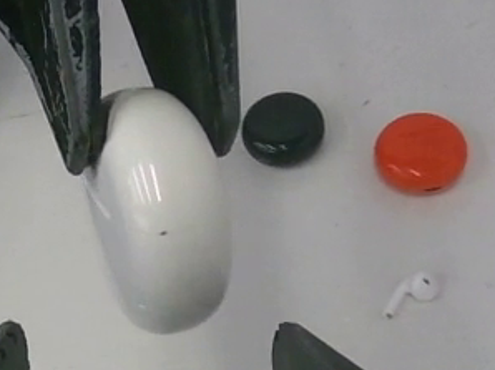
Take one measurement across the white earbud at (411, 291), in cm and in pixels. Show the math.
True size ≈ 2.5 cm
Edge pixels: (389, 301), (435, 281)
Size in pixels = √((435 − 389)² + (301 − 281)²) = 50 px
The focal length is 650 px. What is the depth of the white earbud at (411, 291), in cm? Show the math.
Distance = focal length × true size / size in pixels = 650 × 2.5 / 50 = 32.5 cm
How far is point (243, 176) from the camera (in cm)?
39.0
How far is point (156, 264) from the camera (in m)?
0.11
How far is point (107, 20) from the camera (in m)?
0.48
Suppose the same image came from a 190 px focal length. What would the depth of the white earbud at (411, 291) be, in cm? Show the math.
Distance = focal length × true size / size in pixels = 190 × 2.5 / 50 = 9.5 cm
